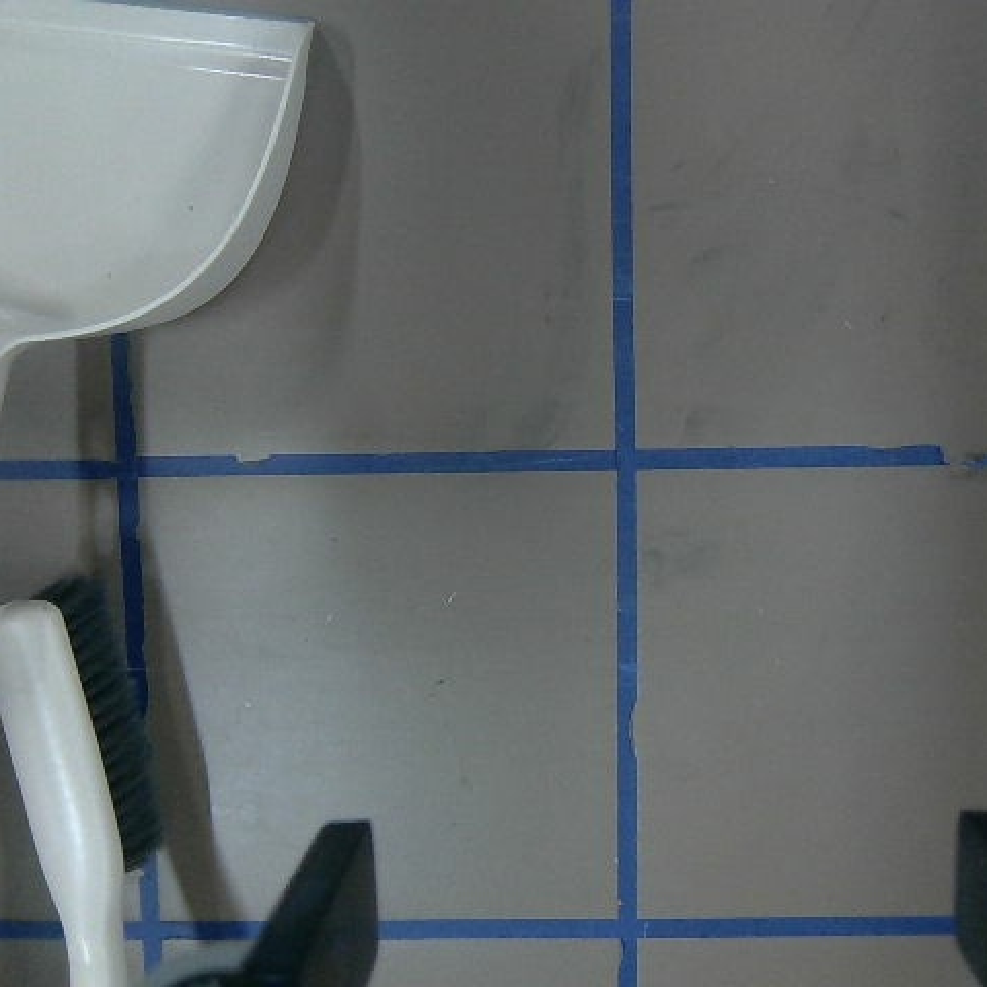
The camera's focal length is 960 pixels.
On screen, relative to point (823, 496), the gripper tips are lower.
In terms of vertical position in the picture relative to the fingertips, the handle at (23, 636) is further up.
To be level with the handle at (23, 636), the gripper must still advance 25 cm.
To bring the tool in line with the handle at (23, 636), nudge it left.
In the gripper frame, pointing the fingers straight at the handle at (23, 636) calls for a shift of 26 cm left and 3 cm down.
